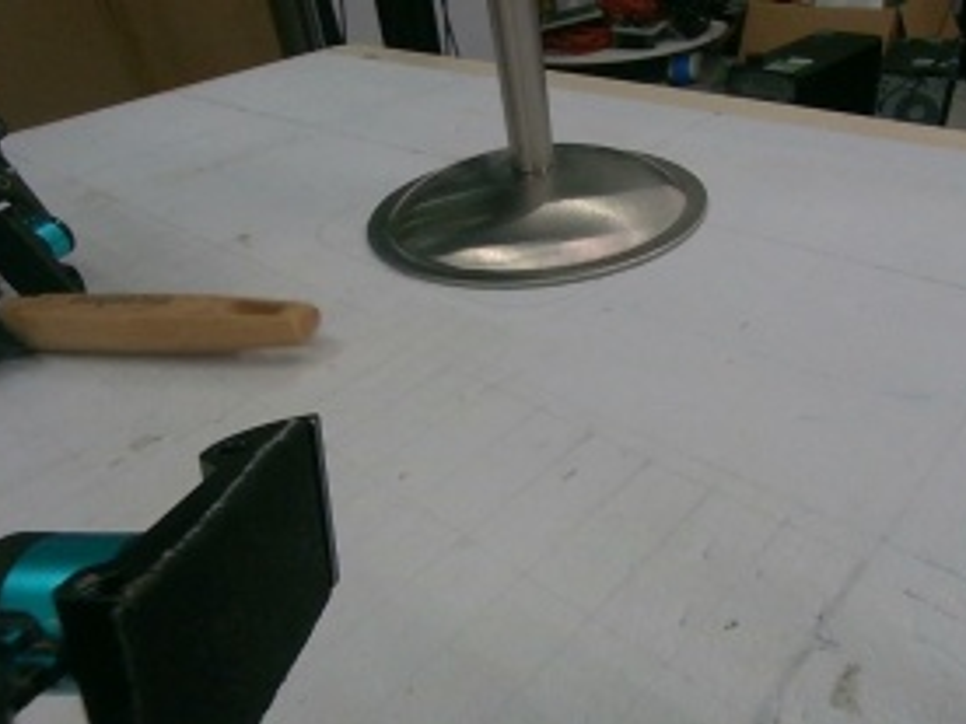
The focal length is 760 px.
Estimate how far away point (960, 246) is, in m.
0.283
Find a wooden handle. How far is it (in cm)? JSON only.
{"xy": [162, 323], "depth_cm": 25.0}
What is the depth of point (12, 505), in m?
0.205
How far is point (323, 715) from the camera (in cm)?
15.0
